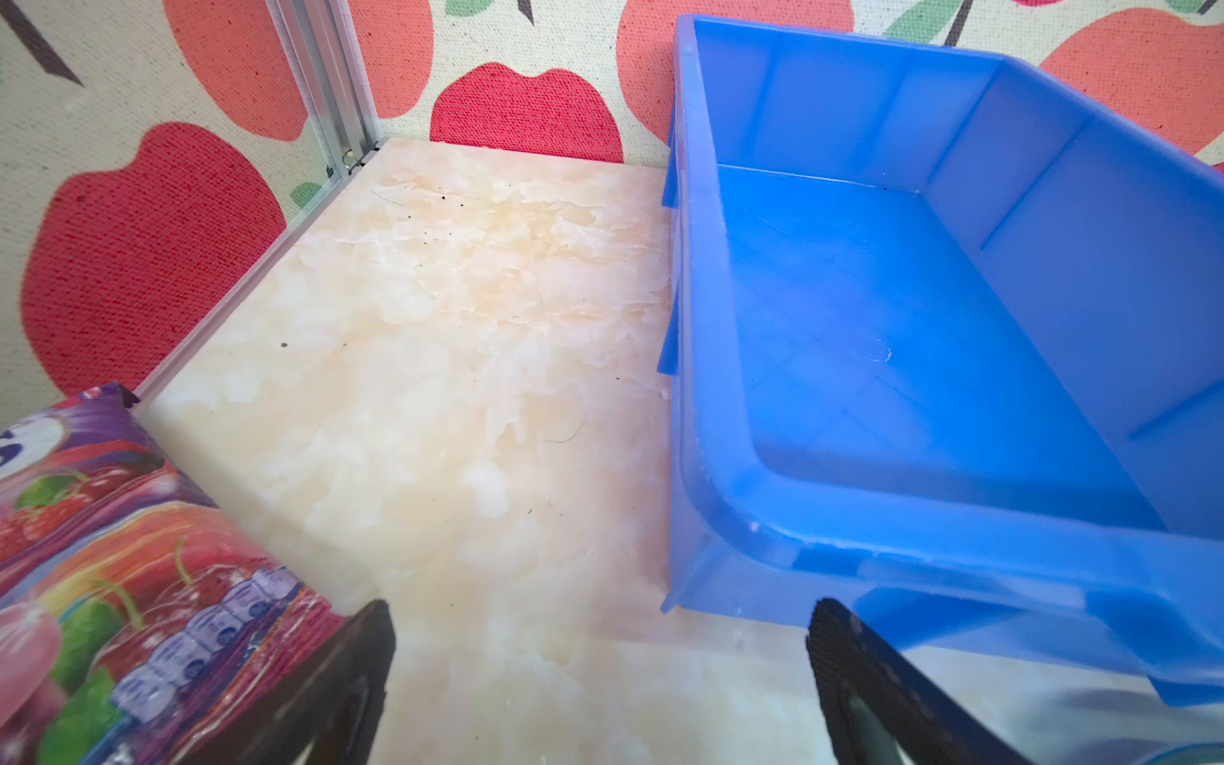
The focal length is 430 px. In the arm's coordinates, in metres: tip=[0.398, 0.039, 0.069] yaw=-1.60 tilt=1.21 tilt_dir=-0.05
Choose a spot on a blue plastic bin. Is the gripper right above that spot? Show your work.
Blue plastic bin: at (945, 349)
Going straight down, the gripper lands at: (590, 677)
Error right in the picture ≈ 0.198 m
Error up in the picture ≈ 0.144 m
Picture right, in the arm's axes = (cos(yaw), sin(yaw)) = (cos(-1.60), sin(-1.60)) = (-0.029, -1.000)
Picture up, in the arm's axes = (-sin(yaw), cos(yaw)) = (1.000, -0.029)
Move = error right * picture right + error up * picture up = 0.198 * (-0.029, -1.000) + 0.144 * (1.000, -0.029) = (0.138, -0.202) m
Goal = tip + move = (0.398, 0.039) + (0.138, -0.202) = (0.536, -0.163) m
Length of the move = sqrt(0.138^2 + (-0.202)^2) = 0.245 m
Lined up (within 0.02 m)? 0.245 >= 0.02, so no
